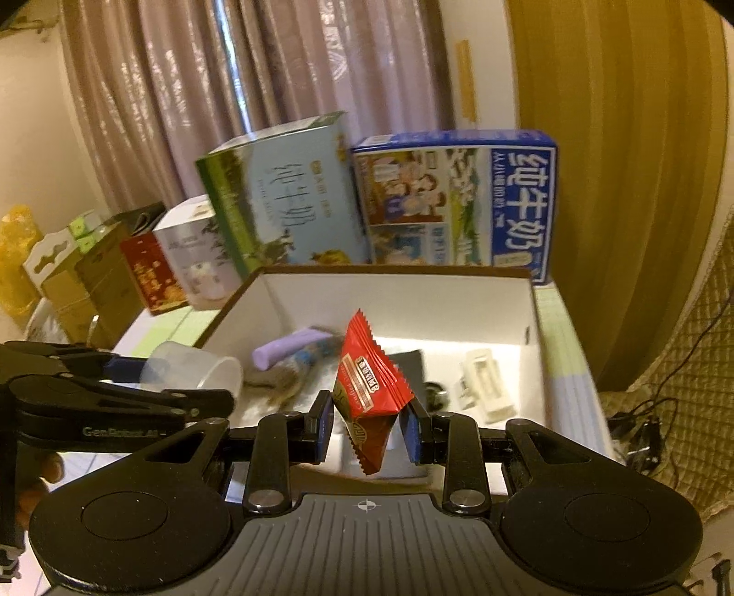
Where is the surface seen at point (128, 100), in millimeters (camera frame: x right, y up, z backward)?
(-1124, 1017, -1062)

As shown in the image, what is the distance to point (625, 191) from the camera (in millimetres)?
457

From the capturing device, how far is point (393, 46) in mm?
979

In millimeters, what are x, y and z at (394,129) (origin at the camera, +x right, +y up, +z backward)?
(103, 735, -1202)

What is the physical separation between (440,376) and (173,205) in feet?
5.022

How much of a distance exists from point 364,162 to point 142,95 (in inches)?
55.79

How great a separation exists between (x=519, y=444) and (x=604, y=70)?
59.3 cm

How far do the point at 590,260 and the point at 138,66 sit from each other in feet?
5.905

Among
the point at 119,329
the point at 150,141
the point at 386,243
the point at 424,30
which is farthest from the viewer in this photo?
the point at 150,141

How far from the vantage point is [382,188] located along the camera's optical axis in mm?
453

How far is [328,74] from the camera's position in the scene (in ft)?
3.433

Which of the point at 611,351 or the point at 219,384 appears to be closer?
the point at 219,384

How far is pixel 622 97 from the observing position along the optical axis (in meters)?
0.352

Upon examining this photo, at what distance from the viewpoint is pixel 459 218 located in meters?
0.457

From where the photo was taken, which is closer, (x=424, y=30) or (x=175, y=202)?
(x=424, y=30)

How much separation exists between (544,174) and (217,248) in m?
0.491

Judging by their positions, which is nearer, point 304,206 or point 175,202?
point 304,206

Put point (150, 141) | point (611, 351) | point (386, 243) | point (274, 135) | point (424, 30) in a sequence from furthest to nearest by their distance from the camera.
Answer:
point (150, 141), point (424, 30), point (611, 351), point (386, 243), point (274, 135)

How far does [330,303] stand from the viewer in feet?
1.462

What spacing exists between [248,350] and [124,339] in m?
0.365

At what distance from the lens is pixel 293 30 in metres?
0.927

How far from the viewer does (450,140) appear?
39.2 centimetres

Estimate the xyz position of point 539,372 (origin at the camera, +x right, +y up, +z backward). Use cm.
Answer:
(14.3, -4.6, -25.8)
